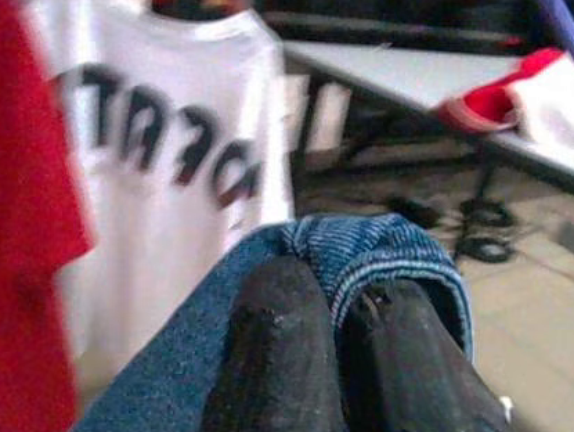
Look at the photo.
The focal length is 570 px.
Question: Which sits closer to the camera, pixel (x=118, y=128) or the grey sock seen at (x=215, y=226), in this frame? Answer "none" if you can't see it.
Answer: none

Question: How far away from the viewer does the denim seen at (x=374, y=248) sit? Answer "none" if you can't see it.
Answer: approximately 89 mm

